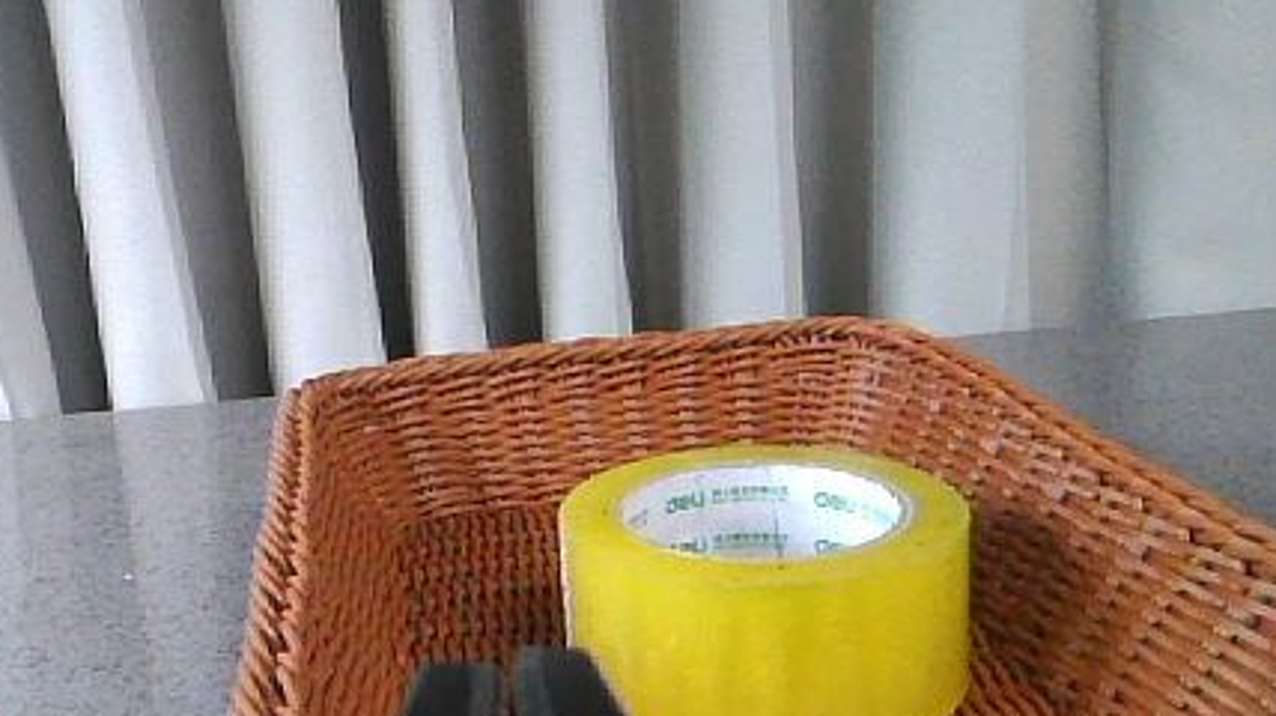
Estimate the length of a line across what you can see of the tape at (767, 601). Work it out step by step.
Actual span ≈ 10.4 cm
Edges: (564, 604), (967, 604)
Span in pixels = 967 - 564 = 403 px
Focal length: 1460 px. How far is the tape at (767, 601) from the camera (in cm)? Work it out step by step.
Distance from the camera = focal length · actual span / span in pixels = 1460 · 10.4 / 403 = 37.7 cm
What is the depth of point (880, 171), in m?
0.796
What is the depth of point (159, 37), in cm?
73.7
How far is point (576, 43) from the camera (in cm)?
74.8
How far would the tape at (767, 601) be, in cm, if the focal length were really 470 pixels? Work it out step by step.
Distance from the camera = focal length · actual span / span in pixels = 470 · 10.4 / 403 = 12.1 cm
